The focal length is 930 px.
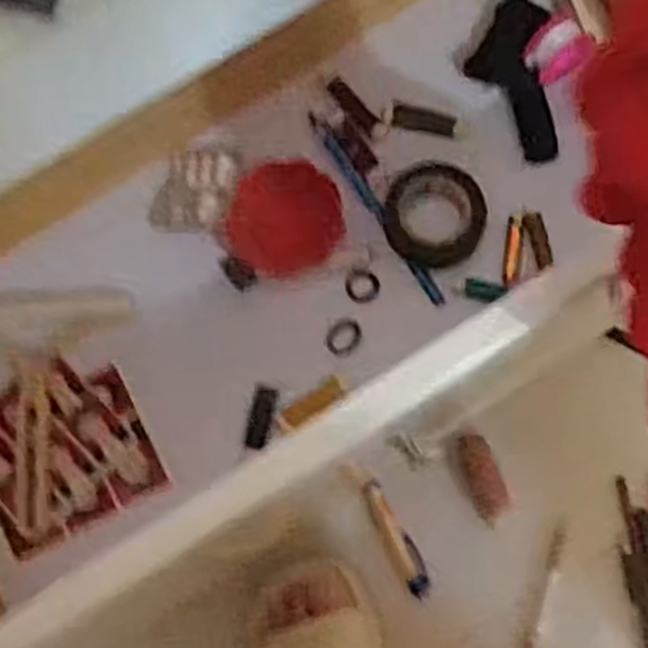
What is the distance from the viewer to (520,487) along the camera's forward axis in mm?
701

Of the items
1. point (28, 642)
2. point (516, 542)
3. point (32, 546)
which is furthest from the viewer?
point (516, 542)

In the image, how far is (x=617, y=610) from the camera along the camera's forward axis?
0.675 m

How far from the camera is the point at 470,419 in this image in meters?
0.702

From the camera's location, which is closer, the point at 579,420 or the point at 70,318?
the point at 70,318

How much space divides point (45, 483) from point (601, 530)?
0.401 meters

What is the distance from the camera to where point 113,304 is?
0.609 metres

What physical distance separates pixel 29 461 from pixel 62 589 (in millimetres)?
184

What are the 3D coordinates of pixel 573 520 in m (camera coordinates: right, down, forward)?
(0.195, 0.154, 0.696)

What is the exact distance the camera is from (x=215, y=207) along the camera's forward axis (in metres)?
0.586

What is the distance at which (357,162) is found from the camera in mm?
595

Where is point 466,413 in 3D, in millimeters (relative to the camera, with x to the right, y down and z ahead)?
(110, 70, 702)

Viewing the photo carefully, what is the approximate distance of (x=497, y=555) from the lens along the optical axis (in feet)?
2.283

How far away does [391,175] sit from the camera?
589 millimetres

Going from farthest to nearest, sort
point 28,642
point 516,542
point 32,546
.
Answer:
point 516,542 → point 32,546 → point 28,642

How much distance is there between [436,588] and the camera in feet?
2.295

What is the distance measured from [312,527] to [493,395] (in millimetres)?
173

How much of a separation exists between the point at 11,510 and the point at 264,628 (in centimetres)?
20.6

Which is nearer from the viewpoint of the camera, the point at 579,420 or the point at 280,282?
the point at 280,282

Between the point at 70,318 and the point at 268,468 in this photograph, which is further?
the point at 70,318

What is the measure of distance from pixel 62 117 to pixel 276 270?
18.9cm

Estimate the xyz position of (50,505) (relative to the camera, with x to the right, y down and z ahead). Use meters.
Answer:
(-0.162, 0.111, 0.581)

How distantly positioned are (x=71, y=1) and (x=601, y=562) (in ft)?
1.758
